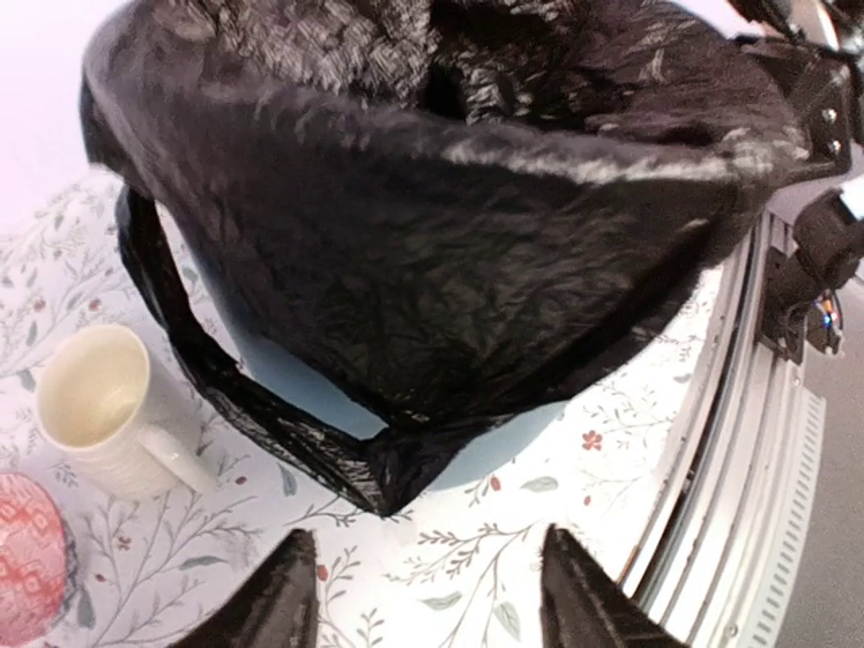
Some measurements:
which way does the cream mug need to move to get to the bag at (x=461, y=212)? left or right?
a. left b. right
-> b.
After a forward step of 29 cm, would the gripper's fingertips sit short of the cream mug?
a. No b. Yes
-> a.
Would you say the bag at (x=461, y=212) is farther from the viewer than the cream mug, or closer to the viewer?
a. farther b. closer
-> b.
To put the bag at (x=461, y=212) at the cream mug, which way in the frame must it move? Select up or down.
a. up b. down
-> b.
